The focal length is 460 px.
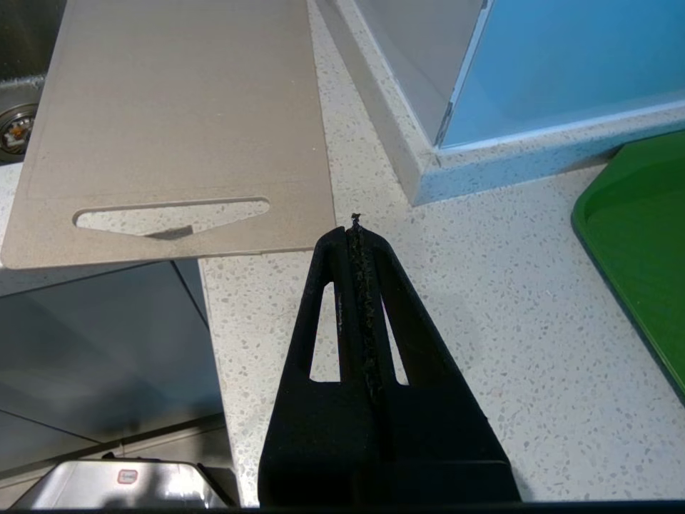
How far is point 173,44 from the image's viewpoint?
43.8 centimetres

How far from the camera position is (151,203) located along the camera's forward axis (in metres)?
0.353

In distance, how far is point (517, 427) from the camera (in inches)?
11.60

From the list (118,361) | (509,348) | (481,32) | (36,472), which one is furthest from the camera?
(36,472)

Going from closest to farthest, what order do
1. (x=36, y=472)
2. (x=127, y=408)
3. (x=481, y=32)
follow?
(x=481, y=32) < (x=127, y=408) < (x=36, y=472)

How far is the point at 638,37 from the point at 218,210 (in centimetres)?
30.9

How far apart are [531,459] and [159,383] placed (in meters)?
0.598

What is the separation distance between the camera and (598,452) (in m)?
0.292

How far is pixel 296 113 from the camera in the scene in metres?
0.406

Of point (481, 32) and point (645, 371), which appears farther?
point (645, 371)

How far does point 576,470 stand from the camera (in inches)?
11.23

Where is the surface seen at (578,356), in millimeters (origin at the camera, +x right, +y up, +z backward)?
(160, -68, -323)

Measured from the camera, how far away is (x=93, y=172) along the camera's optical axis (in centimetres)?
36.2

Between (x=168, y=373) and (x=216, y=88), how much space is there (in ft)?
1.490

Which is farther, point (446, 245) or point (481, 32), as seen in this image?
point (446, 245)

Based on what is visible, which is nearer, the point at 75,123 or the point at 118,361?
the point at 75,123

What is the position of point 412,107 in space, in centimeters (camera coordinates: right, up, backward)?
(5.2, 11.3, -35.0)

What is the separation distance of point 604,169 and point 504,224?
95 mm

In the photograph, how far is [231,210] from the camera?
0.357m

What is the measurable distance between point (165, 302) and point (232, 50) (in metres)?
0.263

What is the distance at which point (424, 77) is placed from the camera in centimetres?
32.2

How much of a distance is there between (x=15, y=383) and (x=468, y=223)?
0.578 m

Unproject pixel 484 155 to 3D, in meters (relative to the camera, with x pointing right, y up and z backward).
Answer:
(0.104, 0.075, -0.349)
